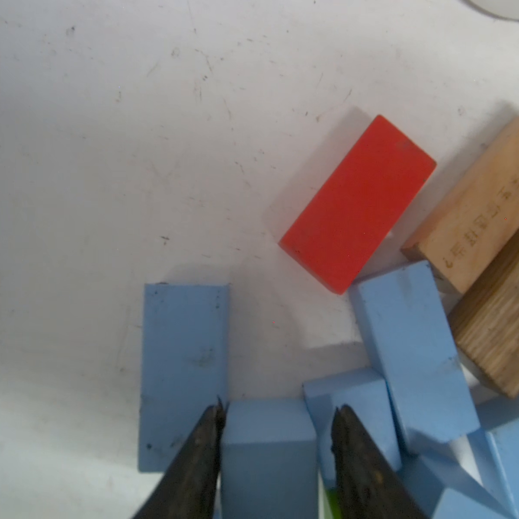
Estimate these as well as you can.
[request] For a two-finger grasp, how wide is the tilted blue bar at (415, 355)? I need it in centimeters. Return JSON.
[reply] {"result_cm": 3}
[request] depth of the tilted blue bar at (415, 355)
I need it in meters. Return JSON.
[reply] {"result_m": 0.11}
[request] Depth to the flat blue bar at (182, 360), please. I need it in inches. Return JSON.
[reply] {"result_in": 4}
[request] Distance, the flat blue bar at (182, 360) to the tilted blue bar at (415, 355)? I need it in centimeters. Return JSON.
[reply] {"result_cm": 8}
